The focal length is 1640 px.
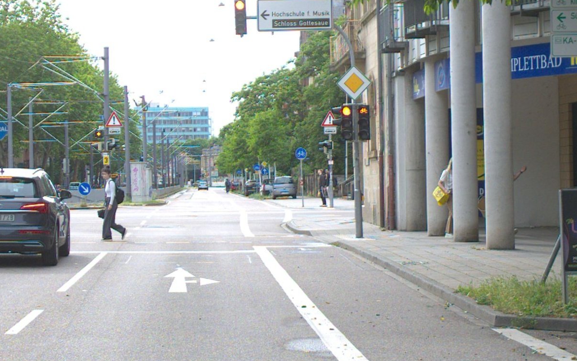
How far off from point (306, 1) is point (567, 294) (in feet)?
69.0

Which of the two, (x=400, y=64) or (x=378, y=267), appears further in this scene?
(x=400, y=64)

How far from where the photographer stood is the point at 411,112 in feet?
133

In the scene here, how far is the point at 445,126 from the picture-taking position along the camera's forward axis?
36.6 metres

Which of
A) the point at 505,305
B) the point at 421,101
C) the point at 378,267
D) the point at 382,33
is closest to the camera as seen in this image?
the point at 505,305

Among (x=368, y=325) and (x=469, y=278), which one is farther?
(x=469, y=278)

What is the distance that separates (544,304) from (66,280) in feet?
27.0

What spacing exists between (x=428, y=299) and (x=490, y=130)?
1311cm

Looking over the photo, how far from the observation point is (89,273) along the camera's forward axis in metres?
24.6

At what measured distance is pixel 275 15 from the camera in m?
37.9

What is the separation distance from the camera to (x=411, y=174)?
40609mm

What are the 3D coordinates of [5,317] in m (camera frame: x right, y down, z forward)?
(-3.04, 1.46, 17.53)

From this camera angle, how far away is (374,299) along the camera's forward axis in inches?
797

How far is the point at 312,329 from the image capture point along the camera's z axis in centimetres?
1645

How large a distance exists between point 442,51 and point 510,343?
2101 cm

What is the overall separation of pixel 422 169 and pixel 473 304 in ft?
69.5

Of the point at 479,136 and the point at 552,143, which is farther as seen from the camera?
the point at 552,143

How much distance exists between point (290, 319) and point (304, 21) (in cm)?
2109

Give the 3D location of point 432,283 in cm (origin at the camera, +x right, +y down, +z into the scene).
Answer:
(199, 141, 2276)

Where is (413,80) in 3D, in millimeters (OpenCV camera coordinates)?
(3042, -2432, 40435)

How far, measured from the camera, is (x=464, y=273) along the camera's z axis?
2325 cm

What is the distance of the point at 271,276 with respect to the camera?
2444 cm

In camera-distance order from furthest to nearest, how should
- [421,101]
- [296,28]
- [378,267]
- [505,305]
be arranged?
[421,101], [296,28], [378,267], [505,305]
